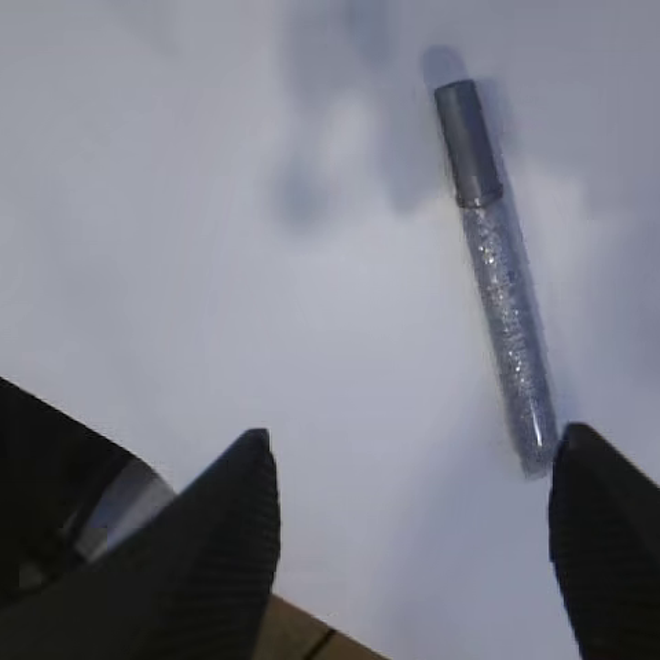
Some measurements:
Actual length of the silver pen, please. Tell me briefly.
It comes to about 128 mm.
